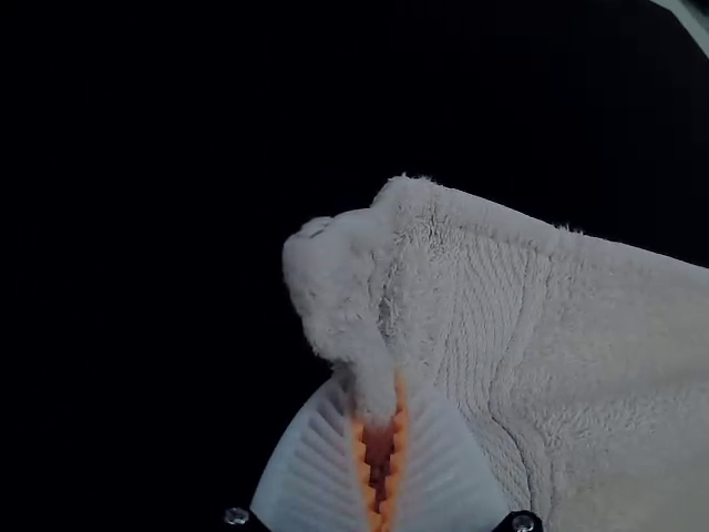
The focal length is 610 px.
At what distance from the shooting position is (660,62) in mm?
587

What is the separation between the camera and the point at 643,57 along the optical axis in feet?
1.86

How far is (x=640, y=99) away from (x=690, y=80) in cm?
18.5

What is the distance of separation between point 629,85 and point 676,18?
0.41 metres

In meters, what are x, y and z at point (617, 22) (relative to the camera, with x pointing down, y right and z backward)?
(-0.291, 0.265, -0.596)

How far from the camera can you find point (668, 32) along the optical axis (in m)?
0.68

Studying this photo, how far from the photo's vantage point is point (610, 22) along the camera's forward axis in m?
0.58

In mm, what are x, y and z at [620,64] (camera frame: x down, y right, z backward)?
(-207, 228, -522)

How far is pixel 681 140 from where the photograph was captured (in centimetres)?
49.2

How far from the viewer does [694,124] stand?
0.53 m

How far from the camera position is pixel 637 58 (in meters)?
0.56

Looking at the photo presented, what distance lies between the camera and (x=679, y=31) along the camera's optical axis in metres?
0.72

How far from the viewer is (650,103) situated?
1.649 feet

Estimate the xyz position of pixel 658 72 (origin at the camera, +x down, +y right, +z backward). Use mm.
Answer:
(-220, 293, -562)
